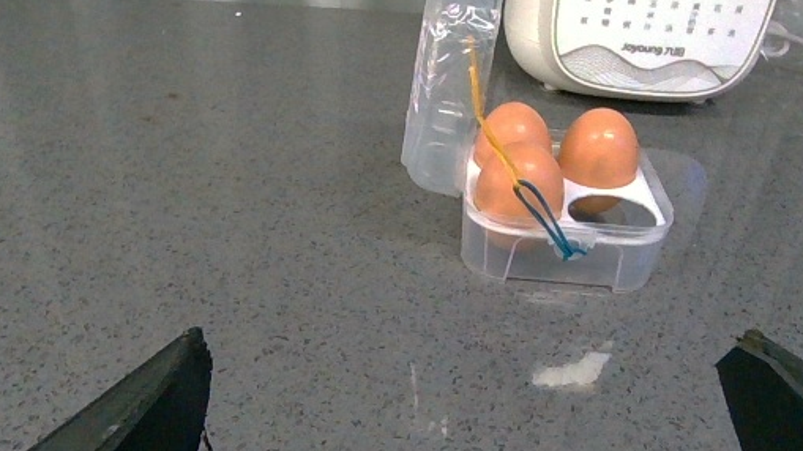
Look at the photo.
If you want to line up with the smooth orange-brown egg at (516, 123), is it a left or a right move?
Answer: right
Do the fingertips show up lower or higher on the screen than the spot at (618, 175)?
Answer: lower
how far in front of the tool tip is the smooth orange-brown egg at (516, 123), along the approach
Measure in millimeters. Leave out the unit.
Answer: 225
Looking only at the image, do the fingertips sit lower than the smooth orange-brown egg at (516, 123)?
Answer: yes
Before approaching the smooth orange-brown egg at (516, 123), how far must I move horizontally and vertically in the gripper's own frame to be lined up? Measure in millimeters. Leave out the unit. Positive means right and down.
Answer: (46, 48)
